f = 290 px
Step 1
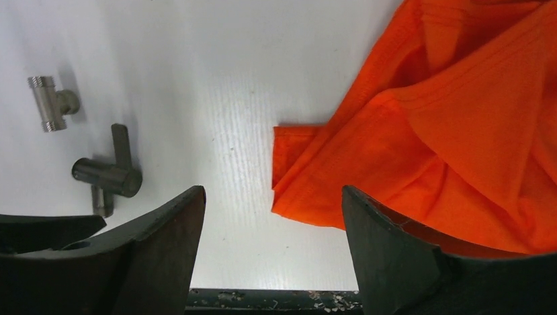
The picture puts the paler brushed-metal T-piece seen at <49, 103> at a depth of 10.7 in.
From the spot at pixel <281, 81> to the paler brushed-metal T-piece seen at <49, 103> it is 8.8 in.
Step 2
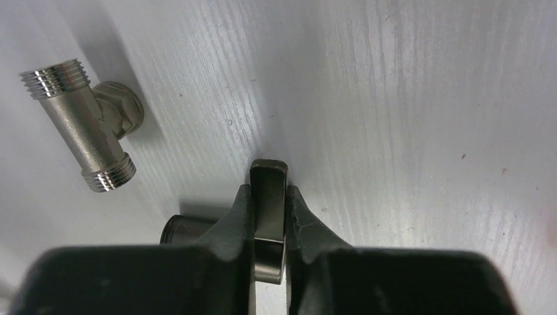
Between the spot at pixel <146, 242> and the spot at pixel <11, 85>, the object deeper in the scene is the spot at pixel <146, 242>.
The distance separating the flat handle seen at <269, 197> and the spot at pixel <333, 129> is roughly 1.7 in.
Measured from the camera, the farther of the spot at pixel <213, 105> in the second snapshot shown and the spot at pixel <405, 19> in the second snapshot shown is the spot at pixel <213, 105> in the second snapshot shown.
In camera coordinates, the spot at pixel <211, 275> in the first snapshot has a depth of 12.8 in.
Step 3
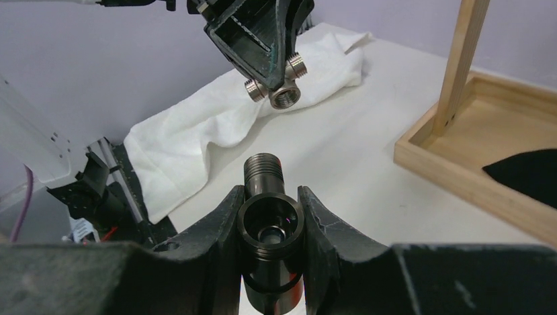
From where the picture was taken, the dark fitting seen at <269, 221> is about 4.8 in away.
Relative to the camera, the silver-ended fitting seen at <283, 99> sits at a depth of 9.4 in.
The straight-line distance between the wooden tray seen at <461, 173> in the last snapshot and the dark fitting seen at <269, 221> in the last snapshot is 15.4 in.
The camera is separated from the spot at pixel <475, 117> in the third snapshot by 20.8 in.
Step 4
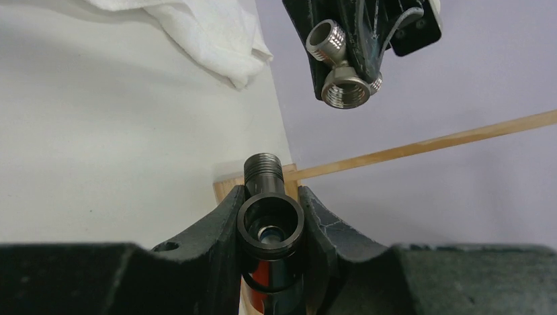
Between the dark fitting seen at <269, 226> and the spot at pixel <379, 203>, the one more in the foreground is the dark fitting seen at <269, 226>.
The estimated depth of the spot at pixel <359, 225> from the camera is 28.4 in.
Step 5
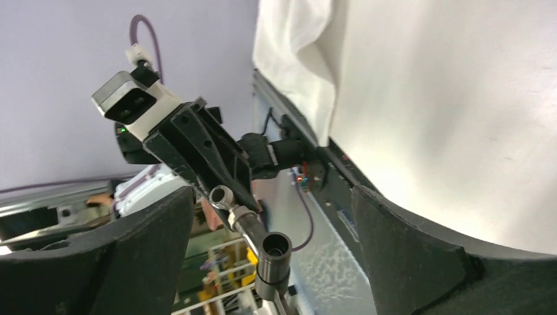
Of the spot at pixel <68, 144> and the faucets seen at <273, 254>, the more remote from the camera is the spot at pixel <68, 144>.
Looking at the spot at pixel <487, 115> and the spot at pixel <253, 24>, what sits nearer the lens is the spot at pixel <487, 115>.
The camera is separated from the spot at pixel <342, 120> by 18.5 in.
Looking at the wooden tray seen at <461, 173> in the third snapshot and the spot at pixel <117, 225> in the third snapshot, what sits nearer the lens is the wooden tray seen at <461, 173> in the third snapshot.
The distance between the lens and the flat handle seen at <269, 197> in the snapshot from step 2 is 5.1 in.
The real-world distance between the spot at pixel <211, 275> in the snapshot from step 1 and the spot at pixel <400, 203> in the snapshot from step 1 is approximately 8.6 in.
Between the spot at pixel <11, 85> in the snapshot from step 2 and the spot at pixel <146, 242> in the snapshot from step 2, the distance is 4.3 in.
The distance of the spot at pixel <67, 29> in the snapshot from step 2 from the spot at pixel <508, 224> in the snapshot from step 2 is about 8.9 in.
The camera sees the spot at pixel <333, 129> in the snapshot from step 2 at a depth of 5.2 in.
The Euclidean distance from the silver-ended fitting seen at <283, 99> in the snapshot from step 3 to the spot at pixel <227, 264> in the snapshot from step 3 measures 7.0 in.
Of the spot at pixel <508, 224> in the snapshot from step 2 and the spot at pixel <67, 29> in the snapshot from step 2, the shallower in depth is the spot at pixel <67, 29> in the snapshot from step 2.
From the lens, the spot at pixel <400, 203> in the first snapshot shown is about 9.3 in away.
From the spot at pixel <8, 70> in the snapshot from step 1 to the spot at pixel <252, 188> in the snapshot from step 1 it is 11.3 in.
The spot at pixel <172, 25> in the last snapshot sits 25.8 in from the camera.
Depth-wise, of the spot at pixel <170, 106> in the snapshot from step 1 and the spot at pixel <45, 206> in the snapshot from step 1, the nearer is the spot at pixel <170, 106> in the snapshot from step 1.
